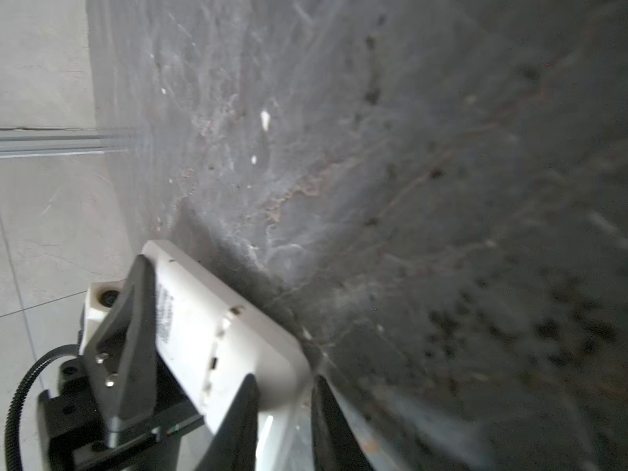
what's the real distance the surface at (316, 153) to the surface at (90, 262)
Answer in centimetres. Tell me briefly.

59.8 centimetres

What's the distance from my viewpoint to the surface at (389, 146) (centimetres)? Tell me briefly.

I'd estimate 6.4 centimetres.

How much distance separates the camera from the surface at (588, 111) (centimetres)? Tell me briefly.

Maybe 4.3 centimetres.

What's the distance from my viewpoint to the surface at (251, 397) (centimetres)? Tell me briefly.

That's 7.8 centimetres.

